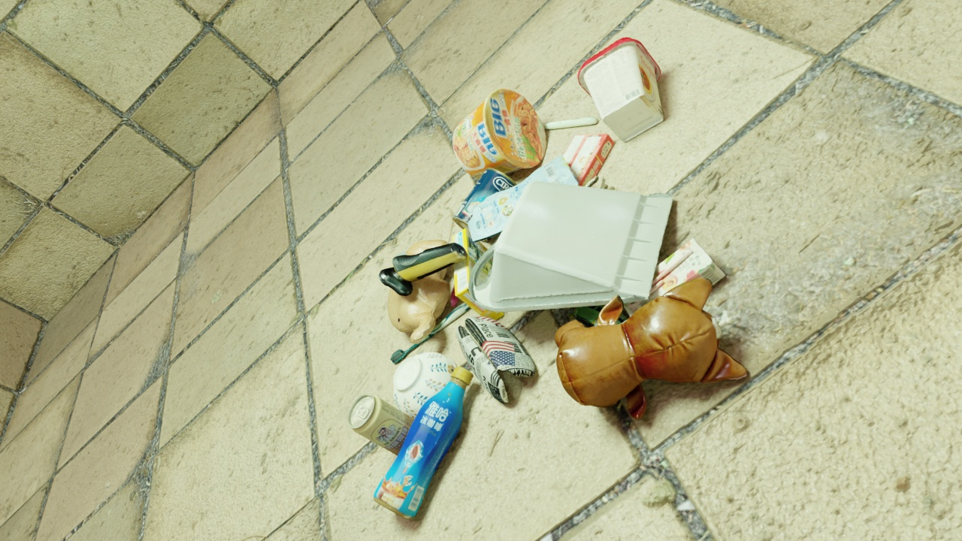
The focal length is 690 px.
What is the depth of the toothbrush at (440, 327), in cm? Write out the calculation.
Edges: (391, 361), (466, 304)
True span across the line of sight ≈ 15.7 cm
Apparent span = √((466 - 391)² + (361 - 304)²) = 94 px
Depth = focal length × true span / apparent span = 690 × 15.7 / 94 = 115.2 cm
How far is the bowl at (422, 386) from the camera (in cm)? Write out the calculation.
Edges: (445, 356), (396, 407)
True span across the line of sight ≈ 10.9 cm
Apparent span = √((445 - 396)² + (407 - 356)²) = 71 px
Depth = focal length × true span / apparent span = 690 × 10.9 / 71 = 105.9 cm
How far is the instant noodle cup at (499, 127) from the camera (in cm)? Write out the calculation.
Edges: (452, 135), (546, 135)
True span across the line of sight ≈ 17.2 cm
Apparent span = 546 - 452 = 94 px
Depth = focal length × true span / apparent span = 690 × 17.2 / 94 = 126.3 cm
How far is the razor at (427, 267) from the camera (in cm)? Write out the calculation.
Edges: (387, 286), (455, 243)
True span across the line of sight ≈ 12.9 cm
Apparent span = √((455 - 387)² + (286 - 243)²) = 80 px
Depth = focal length × true span / apparent span = 690 × 12.9 / 80 = 111.3 cm
